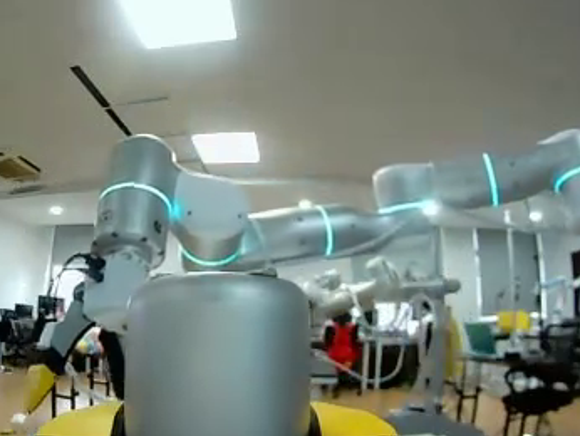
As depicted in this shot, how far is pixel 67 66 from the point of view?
1.972 metres

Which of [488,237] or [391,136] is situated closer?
[391,136]

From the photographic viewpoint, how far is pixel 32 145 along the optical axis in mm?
2862

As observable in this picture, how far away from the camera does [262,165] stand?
3913 mm

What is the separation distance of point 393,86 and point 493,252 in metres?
3.858

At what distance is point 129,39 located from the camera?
6.195 feet

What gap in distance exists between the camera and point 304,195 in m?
4.632

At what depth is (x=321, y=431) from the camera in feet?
0.266

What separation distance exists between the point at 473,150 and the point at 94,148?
3.976 meters

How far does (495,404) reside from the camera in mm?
2748

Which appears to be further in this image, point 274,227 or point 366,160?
point 366,160

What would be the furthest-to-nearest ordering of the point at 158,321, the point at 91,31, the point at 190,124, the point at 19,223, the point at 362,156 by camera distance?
1. the point at 19,223
2. the point at 362,156
3. the point at 190,124
4. the point at 91,31
5. the point at 158,321

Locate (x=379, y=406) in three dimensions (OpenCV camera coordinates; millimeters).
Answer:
(1017, 1915, 3264)

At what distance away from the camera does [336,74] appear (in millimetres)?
2451

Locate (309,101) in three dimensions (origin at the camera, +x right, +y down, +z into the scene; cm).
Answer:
(18.1, -94.6, 278.8)

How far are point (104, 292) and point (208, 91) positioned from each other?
2512mm

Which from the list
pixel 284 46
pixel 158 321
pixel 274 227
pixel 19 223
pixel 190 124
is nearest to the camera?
pixel 158 321

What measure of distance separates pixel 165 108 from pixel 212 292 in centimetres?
297.0

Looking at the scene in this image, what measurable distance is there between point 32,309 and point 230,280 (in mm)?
6197

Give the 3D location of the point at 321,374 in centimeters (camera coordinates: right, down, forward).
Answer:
(16.2, 70.6, 150.9)

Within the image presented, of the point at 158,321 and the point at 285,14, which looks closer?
the point at 158,321

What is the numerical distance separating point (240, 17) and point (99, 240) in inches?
76.37

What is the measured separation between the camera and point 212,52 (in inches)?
84.75
